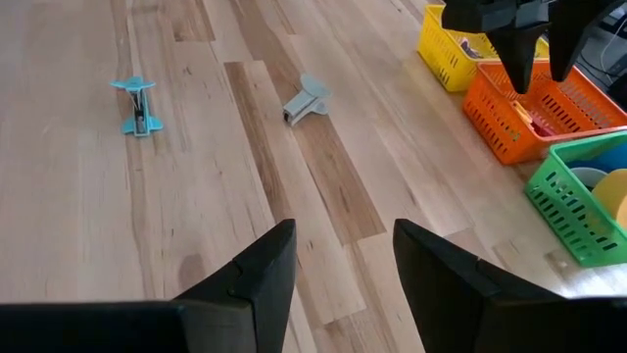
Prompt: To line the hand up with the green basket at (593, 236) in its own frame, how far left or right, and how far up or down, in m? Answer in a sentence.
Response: The in-plane displacement from the gripper axis to the green basket at (593, 236) amounts to 0.221 m to the right and 0.087 m down.

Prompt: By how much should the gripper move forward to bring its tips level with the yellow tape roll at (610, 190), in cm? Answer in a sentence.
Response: Along where the gripper points, the separation between its tips and the yellow tape roll at (610, 190) is 13.9 cm.

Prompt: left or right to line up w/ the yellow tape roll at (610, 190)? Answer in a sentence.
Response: The lateral correction needed for the yellow tape roll at (610, 190) is to the right.

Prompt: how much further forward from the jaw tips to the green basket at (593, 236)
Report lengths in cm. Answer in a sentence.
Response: In the pointing direction, the distance still to close between the jaws and the green basket at (593, 236) is 13.7 cm.

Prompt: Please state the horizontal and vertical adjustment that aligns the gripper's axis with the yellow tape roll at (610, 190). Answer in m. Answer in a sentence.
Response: The alignment correction needed for the yellow tape roll at (610, 190) in the end effector's frame is 0.225 m to the right and 0.045 m down.

